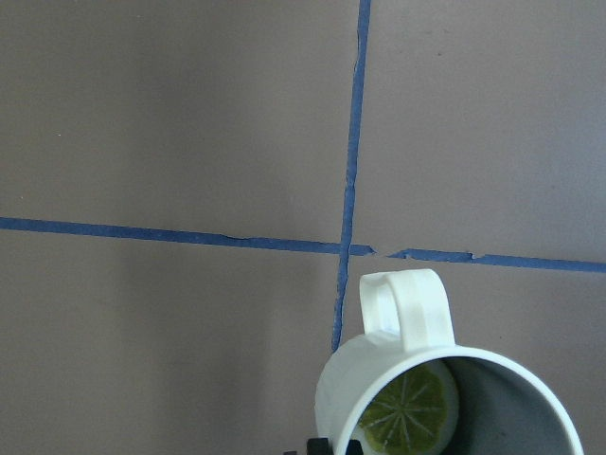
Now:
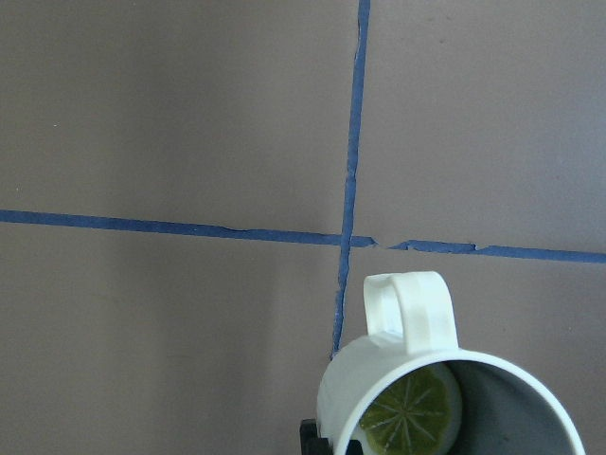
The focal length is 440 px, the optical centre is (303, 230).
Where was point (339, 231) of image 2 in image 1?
[338, 240]
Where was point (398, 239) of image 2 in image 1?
[396, 248]
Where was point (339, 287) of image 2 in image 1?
[338, 295]
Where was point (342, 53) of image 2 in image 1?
[341, 65]
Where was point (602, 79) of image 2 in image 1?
[597, 91]
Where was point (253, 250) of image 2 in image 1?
[253, 258]
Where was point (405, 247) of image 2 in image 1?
[403, 256]
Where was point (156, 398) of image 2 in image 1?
[156, 405]
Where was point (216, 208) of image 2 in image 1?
[217, 216]
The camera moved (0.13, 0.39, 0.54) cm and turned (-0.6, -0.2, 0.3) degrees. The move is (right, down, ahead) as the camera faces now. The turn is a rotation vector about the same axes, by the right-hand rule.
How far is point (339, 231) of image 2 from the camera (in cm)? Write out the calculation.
In image 1: (338, 240)
Lens distortion: small
With the camera's turn undone = (338, 240) rotated by (0.6, 0.2, -0.3) degrees = (340, 235)
Disparity in y = 235 - 231 = 4 px, too small to triangulate
Depth by eye ≈ 39.8 cm
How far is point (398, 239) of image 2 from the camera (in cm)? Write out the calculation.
In image 1: (396, 248)
Lens distortion: small
With the camera's turn undone = (396, 248) rotated by (0.6, 0.2, -0.3) degrees = (398, 243)
Disparity in y = 243 - 239 = 4 px, too small to triangulate
Depth by eye ≈ 40.4 cm
